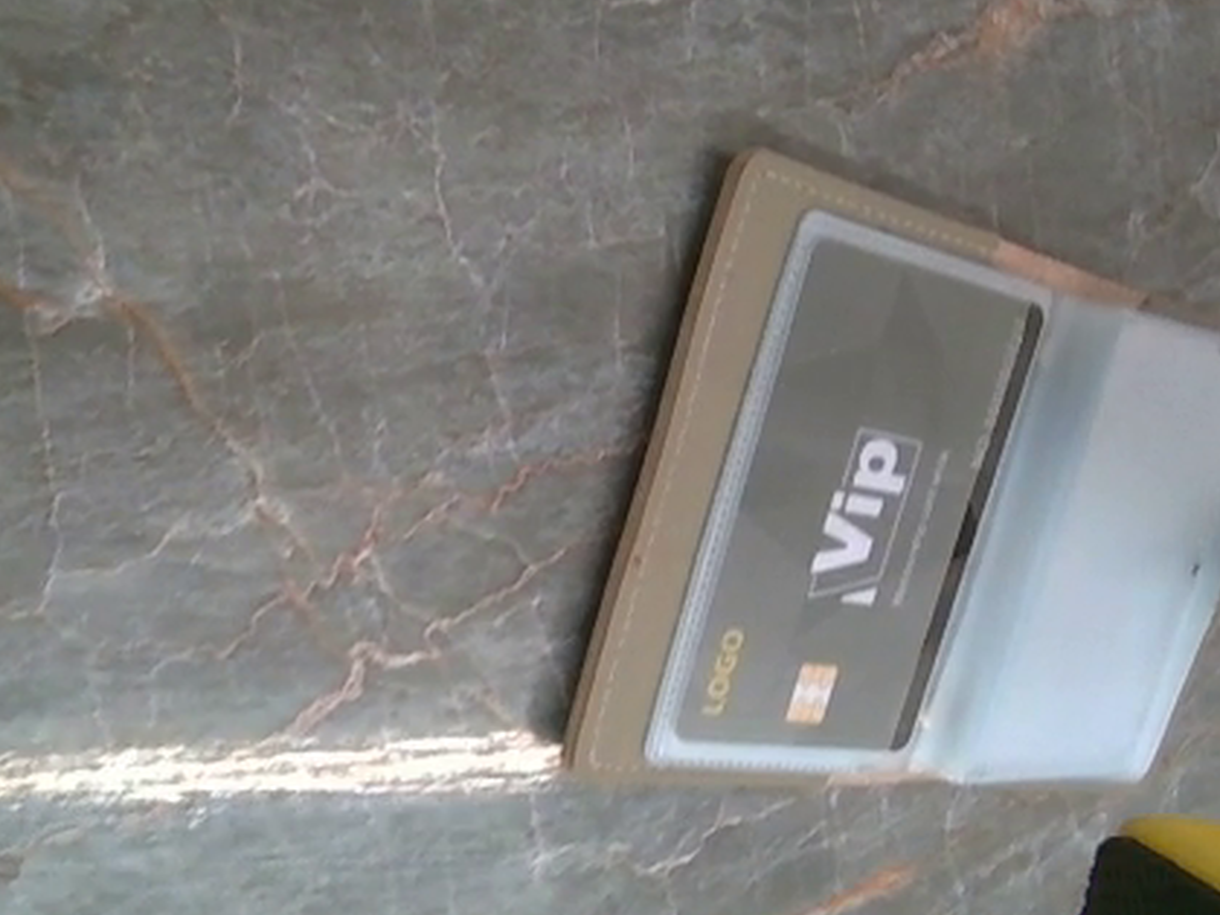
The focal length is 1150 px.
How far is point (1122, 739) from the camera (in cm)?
24.0
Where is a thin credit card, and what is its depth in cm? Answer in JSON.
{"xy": [887, 381], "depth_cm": 19.0}
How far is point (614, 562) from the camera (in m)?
0.181
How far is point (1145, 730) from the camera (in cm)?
24.4
